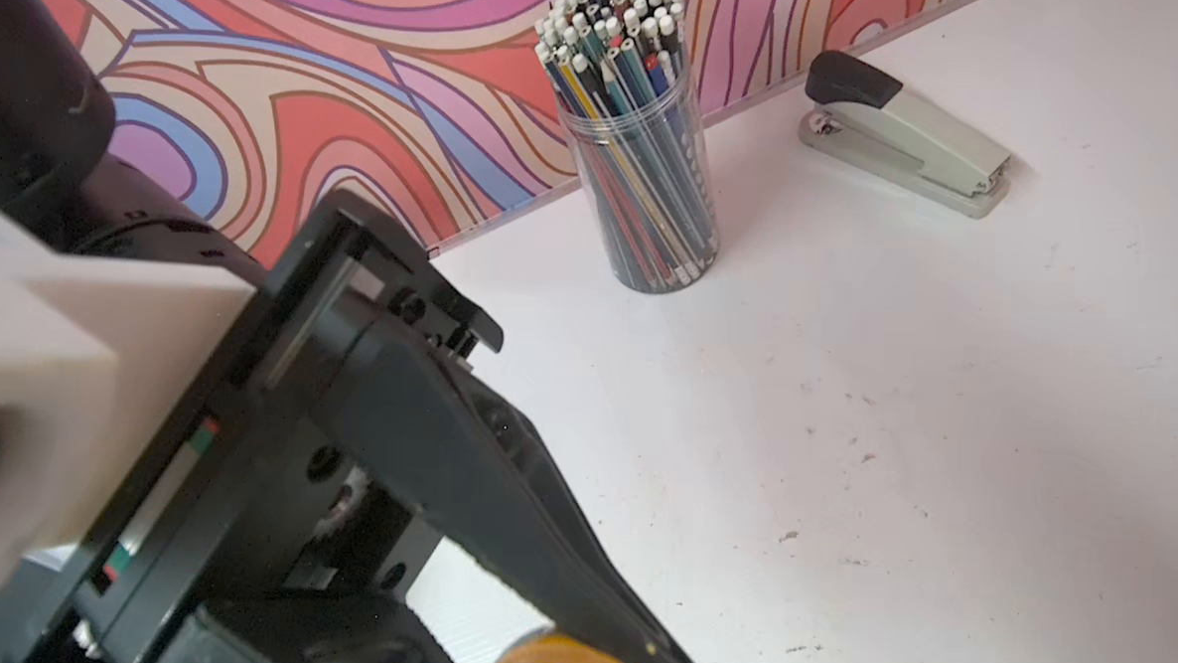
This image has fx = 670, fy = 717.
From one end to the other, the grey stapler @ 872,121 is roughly 5.7 inches.
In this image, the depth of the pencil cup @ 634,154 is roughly 15.9 inches.
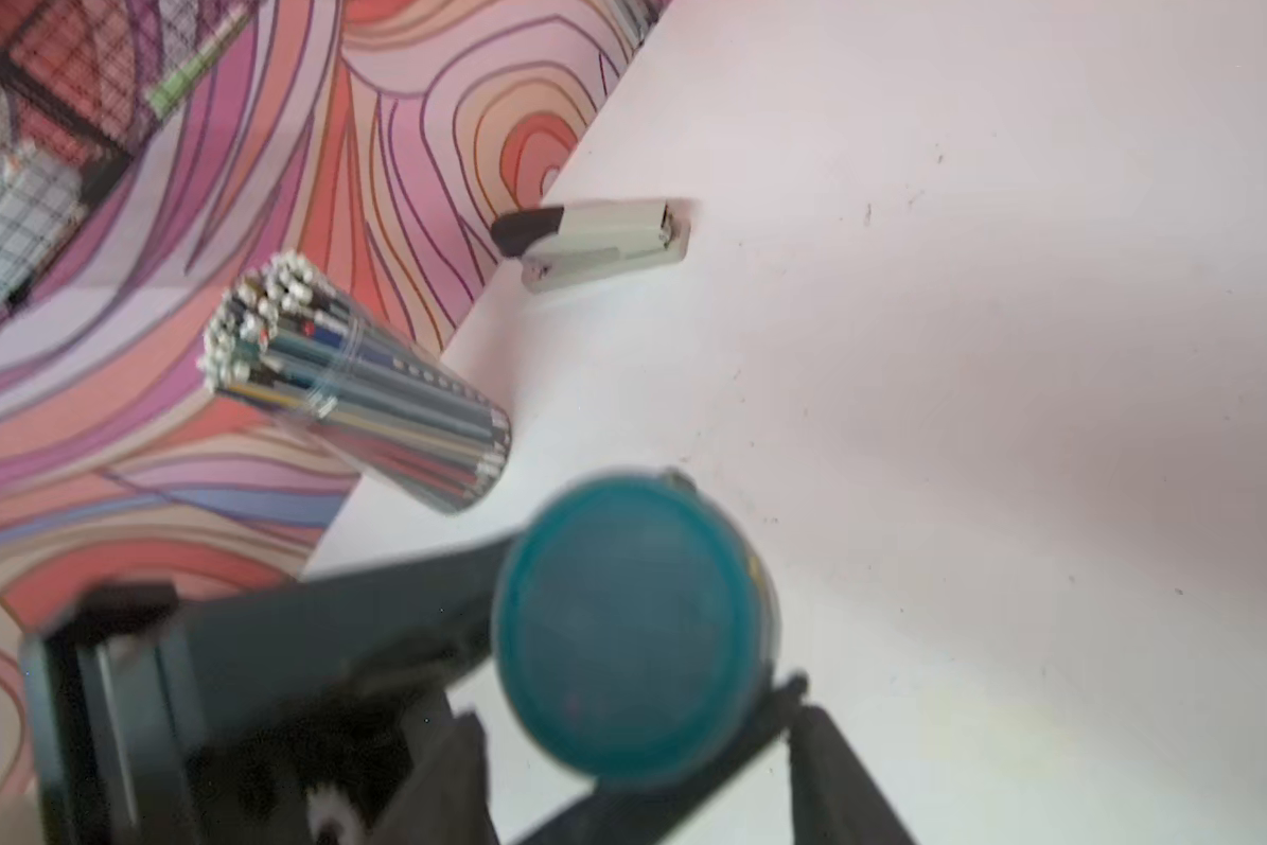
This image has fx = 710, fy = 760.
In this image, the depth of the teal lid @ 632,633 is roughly 3.2 inches.
